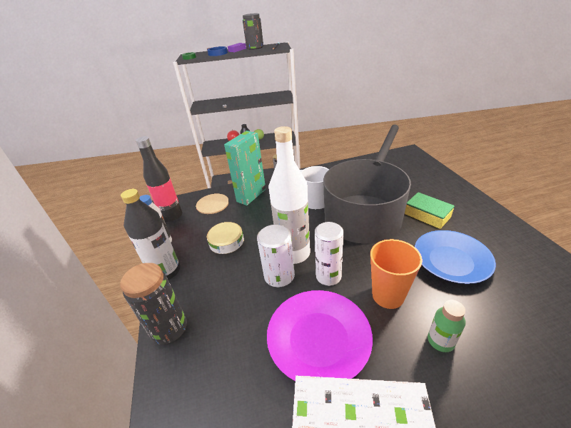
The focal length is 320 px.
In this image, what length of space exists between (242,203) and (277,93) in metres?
1.112

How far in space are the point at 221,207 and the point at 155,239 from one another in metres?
0.280

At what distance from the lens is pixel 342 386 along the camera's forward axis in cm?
40.2

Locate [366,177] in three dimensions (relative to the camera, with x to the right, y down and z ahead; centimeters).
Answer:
(21.7, -9.9, 85.0)

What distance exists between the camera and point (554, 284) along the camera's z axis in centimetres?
61.4

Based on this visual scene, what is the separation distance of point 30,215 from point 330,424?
890 mm

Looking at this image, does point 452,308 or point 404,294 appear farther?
point 404,294

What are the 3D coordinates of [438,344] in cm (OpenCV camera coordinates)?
(25.3, 21.6, 52.4)

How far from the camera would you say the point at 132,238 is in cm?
62.5

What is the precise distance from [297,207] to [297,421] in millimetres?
354

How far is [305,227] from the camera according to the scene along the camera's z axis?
663mm

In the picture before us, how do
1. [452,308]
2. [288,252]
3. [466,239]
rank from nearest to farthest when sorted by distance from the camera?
[452,308] < [288,252] < [466,239]

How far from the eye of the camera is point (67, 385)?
818 millimetres

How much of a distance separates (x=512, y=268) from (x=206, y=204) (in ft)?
2.481

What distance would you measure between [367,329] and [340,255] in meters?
0.140

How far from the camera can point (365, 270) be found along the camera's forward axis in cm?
67.9

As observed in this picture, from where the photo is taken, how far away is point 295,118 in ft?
5.714

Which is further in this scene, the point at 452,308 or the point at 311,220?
the point at 311,220

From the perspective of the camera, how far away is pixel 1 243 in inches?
27.87

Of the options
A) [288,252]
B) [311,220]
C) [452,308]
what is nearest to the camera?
[452,308]

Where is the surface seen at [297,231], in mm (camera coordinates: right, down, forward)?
(26, 36, 655)

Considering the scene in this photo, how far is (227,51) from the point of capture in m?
1.586

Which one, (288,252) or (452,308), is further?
(288,252)
